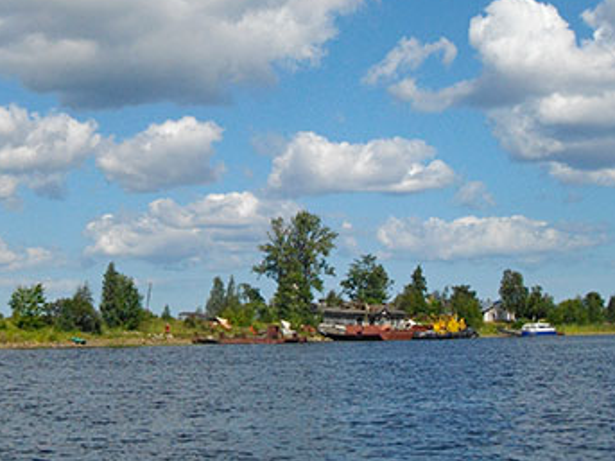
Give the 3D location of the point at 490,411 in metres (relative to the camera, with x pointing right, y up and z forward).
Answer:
(7.95, -7.98, 42.69)

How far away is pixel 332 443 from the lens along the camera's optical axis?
31.7 meters

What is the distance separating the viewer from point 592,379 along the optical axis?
63.6 metres

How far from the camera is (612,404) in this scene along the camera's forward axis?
44.5 metres

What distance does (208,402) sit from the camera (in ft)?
161

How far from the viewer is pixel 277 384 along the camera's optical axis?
66502 millimetres

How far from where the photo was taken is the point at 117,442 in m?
32.4

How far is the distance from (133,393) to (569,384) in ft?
86.3

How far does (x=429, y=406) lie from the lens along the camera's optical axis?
45.9 m

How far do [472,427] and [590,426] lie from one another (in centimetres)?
423

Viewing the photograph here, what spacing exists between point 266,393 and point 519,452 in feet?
94.7

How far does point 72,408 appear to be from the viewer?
45.6 m

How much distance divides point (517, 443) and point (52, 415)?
2124 cm

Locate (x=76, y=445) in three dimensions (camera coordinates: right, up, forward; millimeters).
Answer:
(-7853, -7288, 31509)

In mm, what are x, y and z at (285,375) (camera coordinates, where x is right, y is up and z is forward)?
(-1947, -12187, 79552)

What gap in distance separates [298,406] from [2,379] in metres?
31.8

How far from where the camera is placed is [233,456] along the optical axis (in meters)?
28.8
